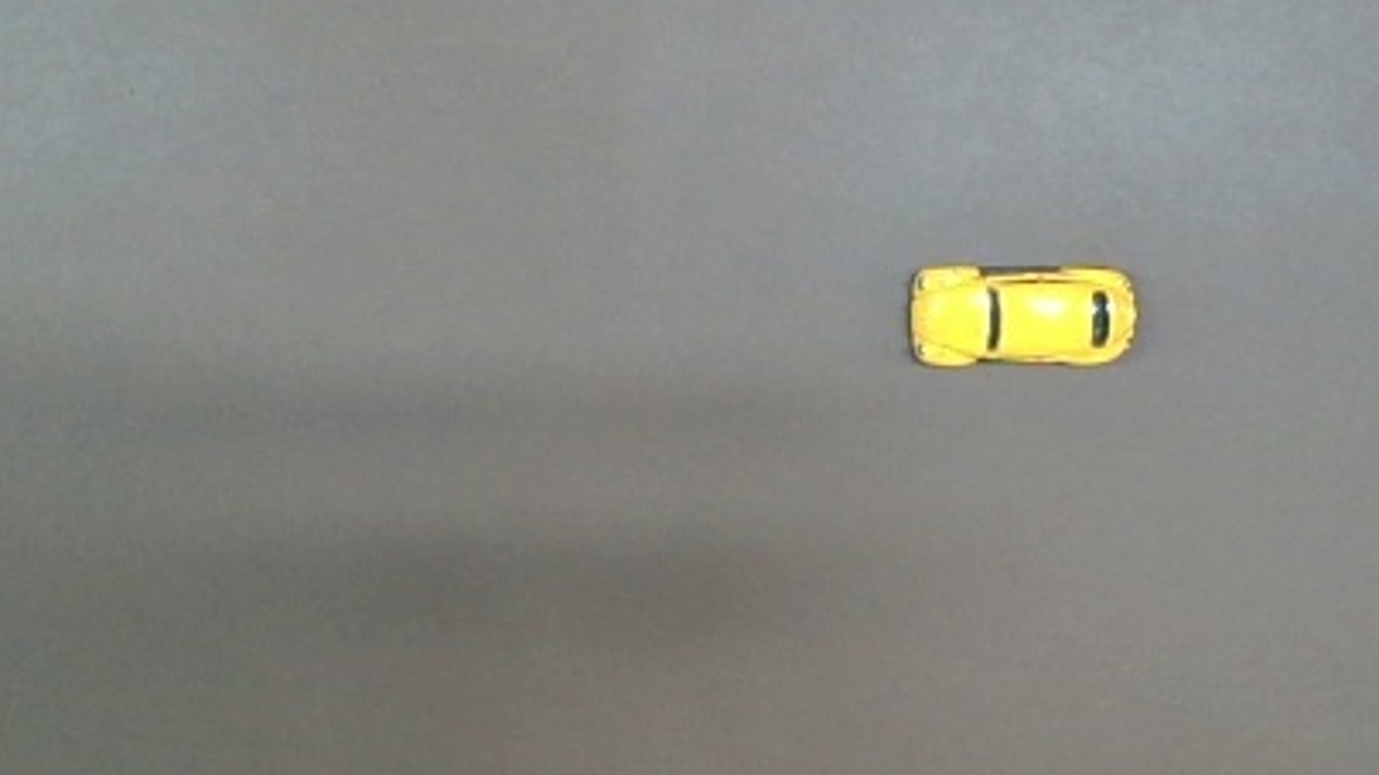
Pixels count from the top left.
The yellow beetle car is approximately 43 mm in width.
End to end, the yellow beetle car spans about 104 mm.
The picture puts the yellow beetle car at a depth of 614 mm.
